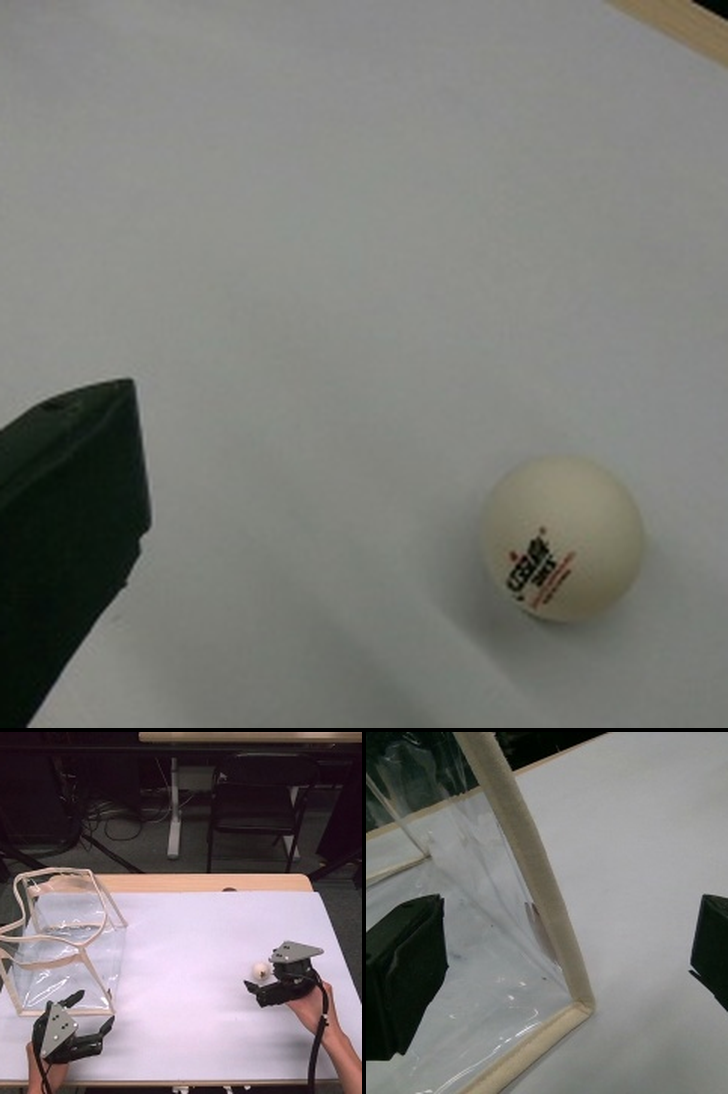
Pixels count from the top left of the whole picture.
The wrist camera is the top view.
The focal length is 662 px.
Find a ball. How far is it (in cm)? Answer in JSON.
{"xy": [562, 538], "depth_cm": 14.4}
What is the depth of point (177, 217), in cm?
22.9
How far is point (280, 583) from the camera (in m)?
0.166
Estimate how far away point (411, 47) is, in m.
0.307
